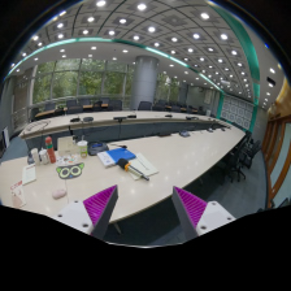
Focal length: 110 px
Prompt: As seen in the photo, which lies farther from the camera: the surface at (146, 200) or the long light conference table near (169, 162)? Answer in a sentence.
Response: When the surface at (146, 200) and the long light conference table near (169, 162) are compared by camera distance, the farther is the long light conference table near (169, 162).

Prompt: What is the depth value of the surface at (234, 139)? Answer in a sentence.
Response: The z-distance from the camera to the surface at (234, 139) is 7.6 ft.

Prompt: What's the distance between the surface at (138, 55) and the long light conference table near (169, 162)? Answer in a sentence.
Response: From the surface at (138, 55) to the long light conference table near (169, 162) it is 15.6 ft.

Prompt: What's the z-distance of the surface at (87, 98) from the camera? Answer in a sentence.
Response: The surface at (87, 98) appears at a camera distance of 15.4 ft.

